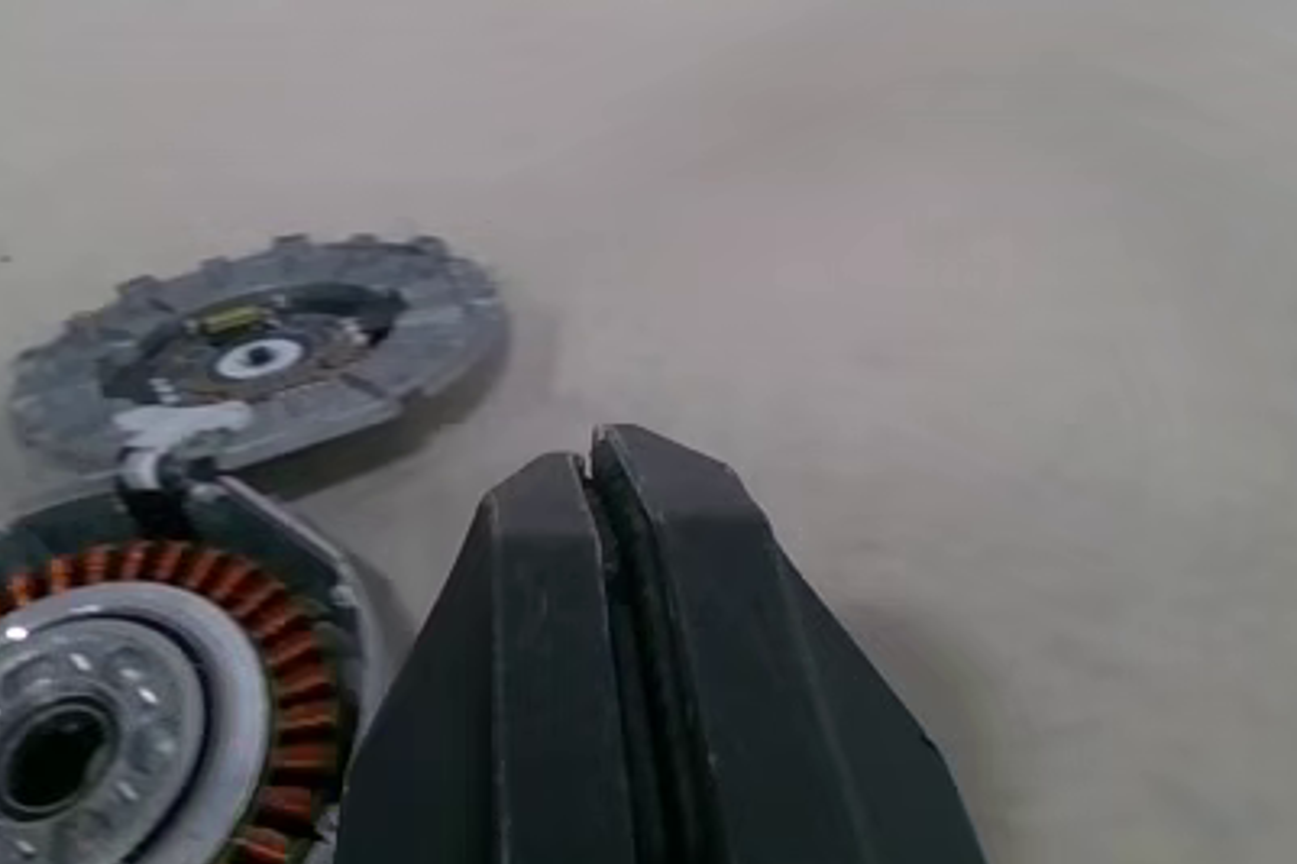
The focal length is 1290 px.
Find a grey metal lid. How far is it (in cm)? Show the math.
Pixel: (273, 354)
Opposite edges: (13, 424), (492, 286)
Span in pixels = √((492 − 13)² + (424 − 286)²) = 498 px
Actual span ≈ 8.7 cm
Distance = focal length × actual span / span in pixels = 1290 × 8.7 / 498 = 22.5 cm
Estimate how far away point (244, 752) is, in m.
0.16
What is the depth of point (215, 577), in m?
0.19
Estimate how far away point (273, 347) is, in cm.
23.7
